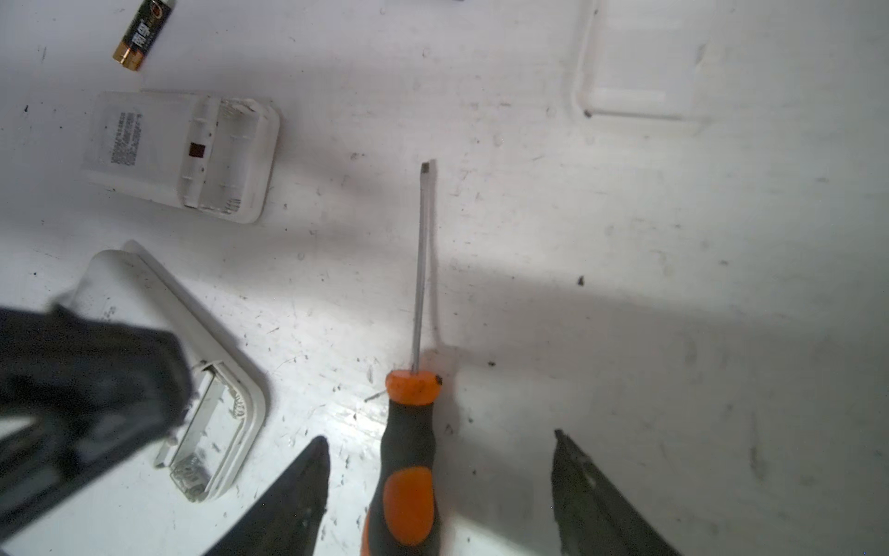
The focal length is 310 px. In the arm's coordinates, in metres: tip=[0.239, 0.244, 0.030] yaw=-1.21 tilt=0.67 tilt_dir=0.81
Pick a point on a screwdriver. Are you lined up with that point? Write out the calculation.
Screwdriver: at (403, 524)
Spot straight below the gripper: (457, 428)
Offset right in the image ≈ -0.011 m
Offset up in the image ≈ -0.020 m
Image right, in the arm's axes = (cos(yaw), sin(yaw)) = (cos(-1.21), sin(-1.21)) = (0.353, -0.936)
Image up, in the arm's axes = (-sin(yaw), cos(yaw)) = (0.936, 0.353)
Move = offset right × image right + offset up × image up = -0.011 × (0.353, -0.936) + (-0.020) × (0.936, 0.353) = (-0.023, 0.003) m
New position = tip + move = (0.239, 0.244) + (-0.023, 0.003) = (0.216, 0.247) m
Distance to move = √((-0.023)² + 0.003²) = 0.023 m
Lined up (within 0.02 m)? 0.023 ≥ 0.02, so no
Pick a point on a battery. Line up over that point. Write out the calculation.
Battery: at (146, 33)
Spot straight below the gripper: (457, 428)
Offset right in the image ≈ -0.183 m
Offset up in the image ≈ 0.192 m
Image right, in the arm's axes = (cos(yaw), sin(yaw)) = (cos(-1.21), sin(-1.21)) = (0.353, -0.936)
Image up, in the arm's axes = (-sin(yaw), cos(yaw)) = (0.936, 0.353)
Move = offset right × image right + offset up × image up = -0.183 × (0.353, -0.936) + 0.192 × (0.936, 0.353) = (0.115, 0.239) m
New position = tip + move = (0.239, 0.244) + (0.115, 0.239) = (0.354, 0.483) m
Distance to move = √(0.115² + 0.239²) = 0.265 m
Lined up before the move (within 0.02 m)? 0.265 ≥ 0.02, so no
